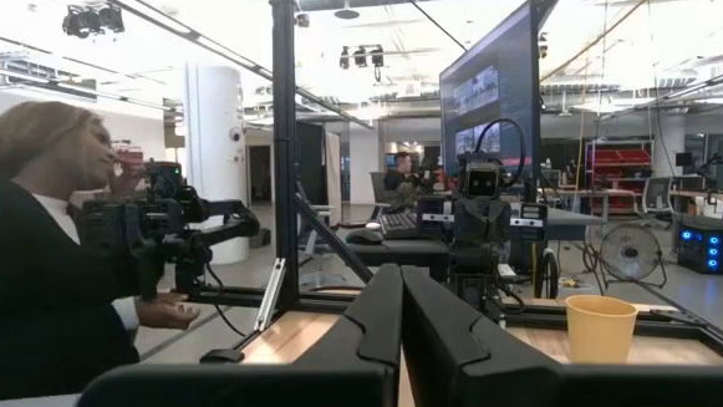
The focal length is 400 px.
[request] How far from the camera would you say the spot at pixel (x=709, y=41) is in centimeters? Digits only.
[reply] 436
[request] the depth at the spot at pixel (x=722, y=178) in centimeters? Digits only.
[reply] 459
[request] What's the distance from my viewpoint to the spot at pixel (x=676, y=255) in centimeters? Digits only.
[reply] 441
